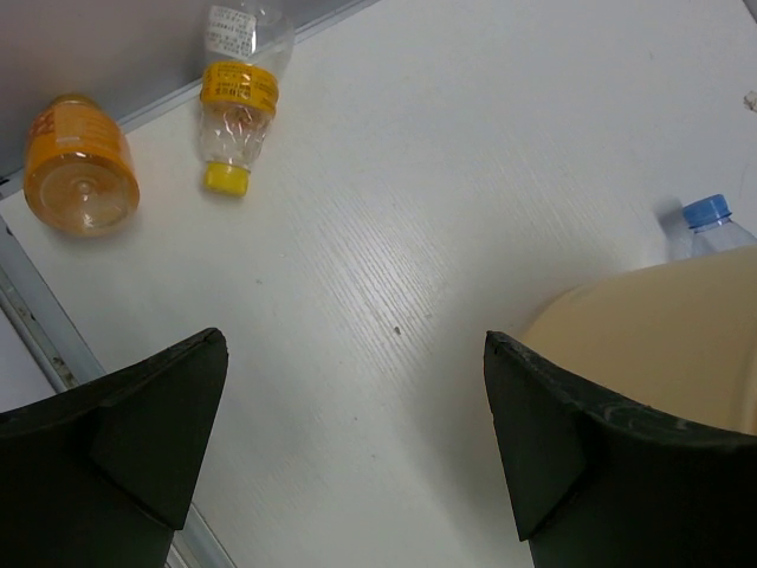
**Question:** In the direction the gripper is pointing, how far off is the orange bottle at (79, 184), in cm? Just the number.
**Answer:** 15.1

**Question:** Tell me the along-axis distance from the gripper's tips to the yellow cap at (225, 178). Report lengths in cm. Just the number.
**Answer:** 19.8

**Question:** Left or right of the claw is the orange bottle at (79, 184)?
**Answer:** left

